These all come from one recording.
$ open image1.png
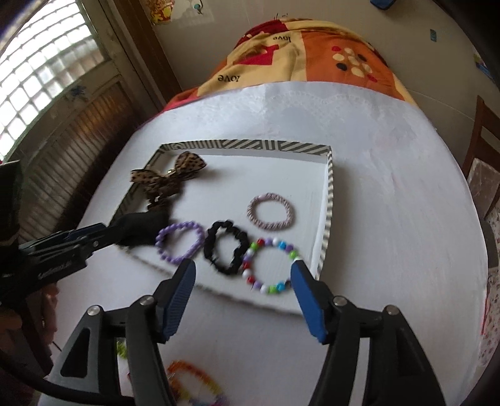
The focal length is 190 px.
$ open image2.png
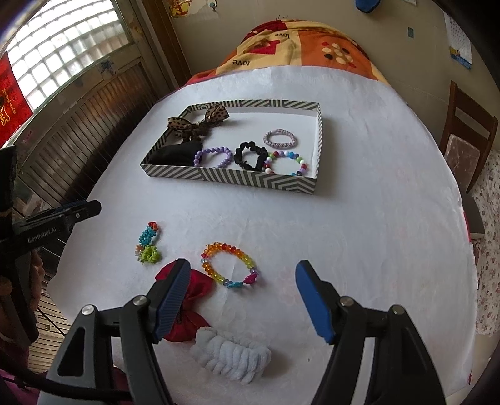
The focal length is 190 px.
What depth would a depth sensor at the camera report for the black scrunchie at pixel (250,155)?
Approximately 0.328m.
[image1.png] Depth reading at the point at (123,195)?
Its depth is about 0.361m.
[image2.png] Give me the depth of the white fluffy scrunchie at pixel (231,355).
Depth: 0.145m.
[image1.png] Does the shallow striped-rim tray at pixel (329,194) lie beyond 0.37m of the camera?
No.
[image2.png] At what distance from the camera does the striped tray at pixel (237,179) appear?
Looks like 0.286m.
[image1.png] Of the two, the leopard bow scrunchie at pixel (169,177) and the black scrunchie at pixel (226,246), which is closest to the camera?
The nearer one is the black scrunchie.
